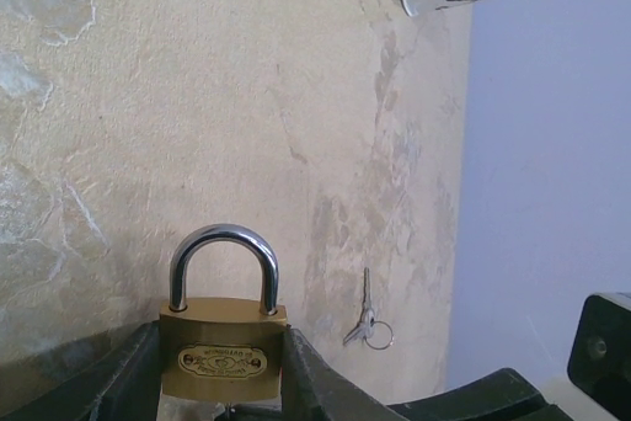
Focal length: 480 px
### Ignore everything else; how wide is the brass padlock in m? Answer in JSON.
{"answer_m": 0.037}

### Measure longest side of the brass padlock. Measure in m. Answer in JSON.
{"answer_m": 0.053}

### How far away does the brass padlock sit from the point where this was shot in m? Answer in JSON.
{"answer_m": 0.139}

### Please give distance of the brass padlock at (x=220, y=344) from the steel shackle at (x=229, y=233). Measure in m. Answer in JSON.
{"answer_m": 0.032}

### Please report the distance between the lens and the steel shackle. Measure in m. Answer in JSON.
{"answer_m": 0.134}

